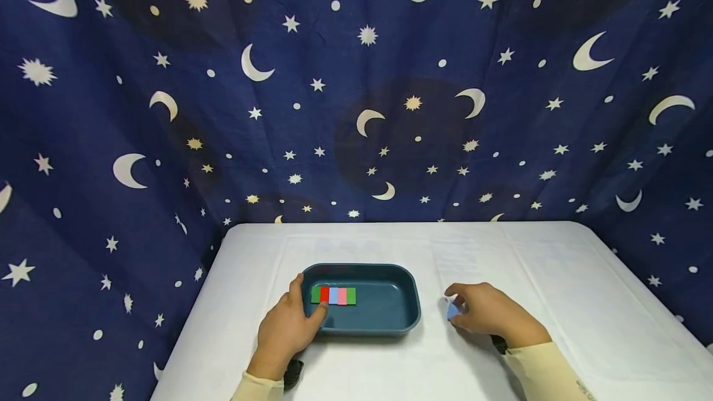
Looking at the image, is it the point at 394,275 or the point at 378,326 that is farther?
the point at 394,275

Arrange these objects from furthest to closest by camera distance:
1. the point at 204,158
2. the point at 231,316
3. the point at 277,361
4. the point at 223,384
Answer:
1. the point at 204,158
2. the point at 231,316
3. the point at 223,384
4. the point at 277,361

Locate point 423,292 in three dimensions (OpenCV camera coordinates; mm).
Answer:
(147, 227, 654)

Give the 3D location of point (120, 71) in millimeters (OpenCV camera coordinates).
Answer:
(-393, -240, 464)

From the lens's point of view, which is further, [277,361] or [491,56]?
[491,56]

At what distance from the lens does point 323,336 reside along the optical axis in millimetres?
572

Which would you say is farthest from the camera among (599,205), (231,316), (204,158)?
(599,205)

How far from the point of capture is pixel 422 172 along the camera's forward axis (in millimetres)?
734

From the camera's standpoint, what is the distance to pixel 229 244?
775mm

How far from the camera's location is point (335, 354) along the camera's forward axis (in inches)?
21.26

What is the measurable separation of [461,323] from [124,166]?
25.75 inches

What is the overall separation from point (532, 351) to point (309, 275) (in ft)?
1.38

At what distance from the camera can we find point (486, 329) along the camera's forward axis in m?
0.49

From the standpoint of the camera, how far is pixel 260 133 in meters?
0.62

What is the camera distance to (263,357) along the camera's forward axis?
0.45m

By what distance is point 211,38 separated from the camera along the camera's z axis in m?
0.49

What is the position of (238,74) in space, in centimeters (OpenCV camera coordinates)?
(-22.1, -26.3, 53.6)

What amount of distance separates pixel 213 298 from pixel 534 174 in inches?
32.39

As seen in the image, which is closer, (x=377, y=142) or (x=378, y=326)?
(x=378, y=326)

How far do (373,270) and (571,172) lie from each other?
0.55m

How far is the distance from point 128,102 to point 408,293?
666mm

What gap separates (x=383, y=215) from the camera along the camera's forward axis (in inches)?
32.81

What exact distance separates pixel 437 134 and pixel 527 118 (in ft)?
0.60
